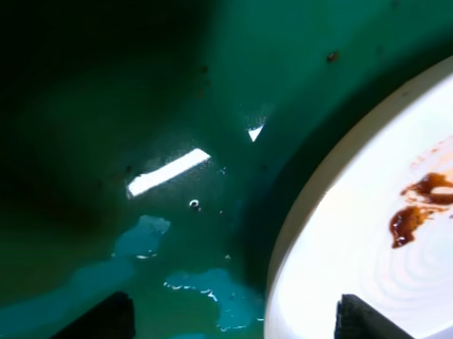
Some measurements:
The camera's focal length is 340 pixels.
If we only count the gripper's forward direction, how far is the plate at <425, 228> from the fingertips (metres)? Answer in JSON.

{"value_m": 0.050}

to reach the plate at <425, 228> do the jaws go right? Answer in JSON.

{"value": true}

